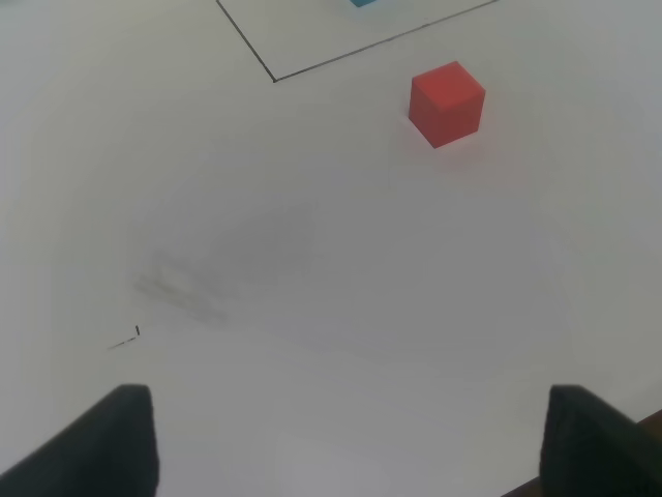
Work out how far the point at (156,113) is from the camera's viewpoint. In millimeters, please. approx. 509 millimeters
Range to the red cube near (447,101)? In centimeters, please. approx. 44.7 centimeters
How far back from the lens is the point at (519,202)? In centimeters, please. approx. 43.3 centimeters
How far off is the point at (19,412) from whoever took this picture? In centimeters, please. approx. 36.5 centimeters
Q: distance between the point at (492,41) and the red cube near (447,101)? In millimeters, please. approx. 125 millimeters
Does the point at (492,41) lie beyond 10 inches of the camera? yes
